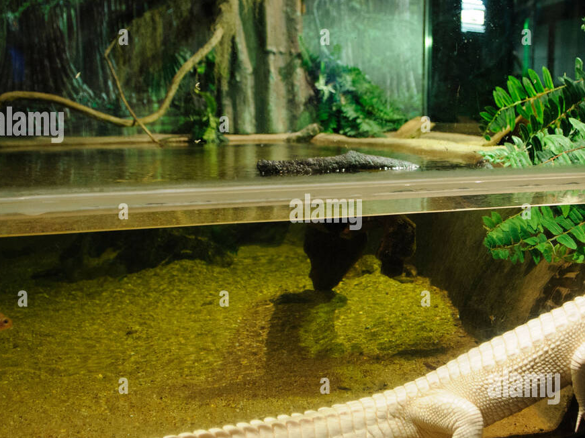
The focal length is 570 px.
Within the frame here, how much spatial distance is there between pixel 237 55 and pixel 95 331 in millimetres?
4460

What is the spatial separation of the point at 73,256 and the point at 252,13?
4.62 metres

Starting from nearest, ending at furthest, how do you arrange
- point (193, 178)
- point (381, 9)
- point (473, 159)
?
point (193, 178) → point (473, 159) → point (381, 9)

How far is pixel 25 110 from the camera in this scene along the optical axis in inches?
214

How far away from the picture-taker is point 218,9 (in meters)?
5.26

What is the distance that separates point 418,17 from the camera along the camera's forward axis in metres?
5.08

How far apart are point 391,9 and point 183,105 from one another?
207 cm

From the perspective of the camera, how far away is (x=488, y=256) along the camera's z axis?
1.27 m

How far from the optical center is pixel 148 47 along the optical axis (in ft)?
17.7

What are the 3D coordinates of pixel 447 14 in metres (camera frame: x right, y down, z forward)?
(1.08, -1.42, 3.96)

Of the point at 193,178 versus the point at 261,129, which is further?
the point at 261,129

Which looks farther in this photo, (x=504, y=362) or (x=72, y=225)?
(x=504, y=362)

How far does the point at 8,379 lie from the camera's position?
1.08m

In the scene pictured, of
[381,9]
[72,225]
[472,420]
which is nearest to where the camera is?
[72,225]

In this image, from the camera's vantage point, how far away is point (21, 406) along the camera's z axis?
109 cm

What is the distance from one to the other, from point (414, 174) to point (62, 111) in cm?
464

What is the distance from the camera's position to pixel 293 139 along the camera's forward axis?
5.00 metres

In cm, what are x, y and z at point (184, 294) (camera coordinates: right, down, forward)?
(-21, 15, 113)

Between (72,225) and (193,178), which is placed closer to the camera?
(72,225)

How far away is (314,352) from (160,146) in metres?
3.70

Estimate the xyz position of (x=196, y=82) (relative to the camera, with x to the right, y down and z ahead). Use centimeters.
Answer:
(-85, -122, 521)

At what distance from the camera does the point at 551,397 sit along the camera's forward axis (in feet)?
4.35

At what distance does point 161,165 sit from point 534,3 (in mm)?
2328
